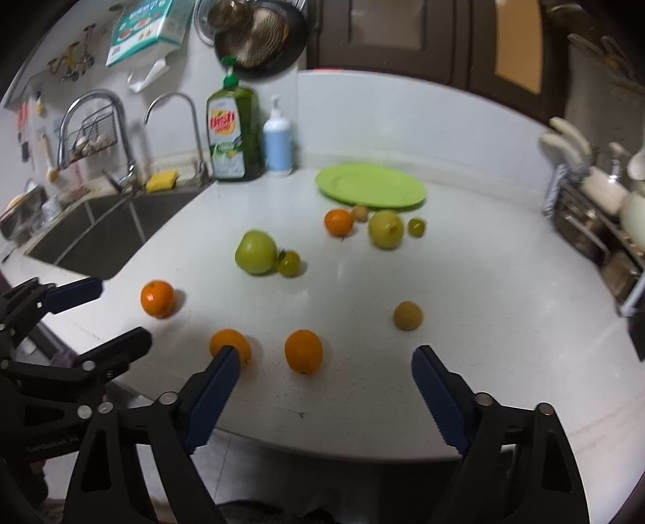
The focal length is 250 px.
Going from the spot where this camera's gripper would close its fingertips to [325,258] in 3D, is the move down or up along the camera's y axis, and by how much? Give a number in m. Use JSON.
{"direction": "up", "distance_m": 0.060}

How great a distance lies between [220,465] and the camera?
598mm

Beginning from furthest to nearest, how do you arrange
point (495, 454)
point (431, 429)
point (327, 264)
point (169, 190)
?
point (169, 190), point (327, 264), point (431, 429), point (495, 454)

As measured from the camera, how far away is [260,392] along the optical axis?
180 millimetres

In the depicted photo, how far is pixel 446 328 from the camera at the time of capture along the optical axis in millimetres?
230

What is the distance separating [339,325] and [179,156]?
0.70 m

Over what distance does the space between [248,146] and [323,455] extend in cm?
53.1

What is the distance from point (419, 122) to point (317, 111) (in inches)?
9.37

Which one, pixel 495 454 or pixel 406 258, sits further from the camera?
pixel 406 258

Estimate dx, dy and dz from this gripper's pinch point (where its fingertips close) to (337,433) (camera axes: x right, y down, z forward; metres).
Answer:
(0.007, 0.079, 0.029)

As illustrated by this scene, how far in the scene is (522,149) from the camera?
0.43 m

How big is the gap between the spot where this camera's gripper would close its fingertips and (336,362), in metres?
0.08

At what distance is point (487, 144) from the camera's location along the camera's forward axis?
45.1 centimetres

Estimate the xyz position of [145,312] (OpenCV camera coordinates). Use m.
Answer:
(-0.195, 0.037, 0.214)

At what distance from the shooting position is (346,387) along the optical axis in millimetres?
186

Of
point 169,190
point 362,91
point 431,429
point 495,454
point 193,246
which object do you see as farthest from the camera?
point 169,190

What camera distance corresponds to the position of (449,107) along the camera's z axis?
41.8 cm

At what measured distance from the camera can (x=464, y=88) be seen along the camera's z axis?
0.41 metres

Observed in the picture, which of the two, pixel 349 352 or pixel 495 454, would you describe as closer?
pixel 495 454

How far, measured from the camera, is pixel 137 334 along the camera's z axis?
0.11 metres

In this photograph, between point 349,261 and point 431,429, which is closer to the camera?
point 431,429

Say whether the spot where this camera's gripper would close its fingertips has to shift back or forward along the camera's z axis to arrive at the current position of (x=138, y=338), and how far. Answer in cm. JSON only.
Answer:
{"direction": "back", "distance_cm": 2.2}

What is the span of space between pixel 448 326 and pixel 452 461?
13.7 centimetres

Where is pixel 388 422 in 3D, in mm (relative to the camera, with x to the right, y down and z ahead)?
(48, 111, 163)

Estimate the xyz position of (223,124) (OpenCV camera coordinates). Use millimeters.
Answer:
(-209, -312, 405)

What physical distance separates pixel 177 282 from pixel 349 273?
0.699 ft

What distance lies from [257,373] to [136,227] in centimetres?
43.8
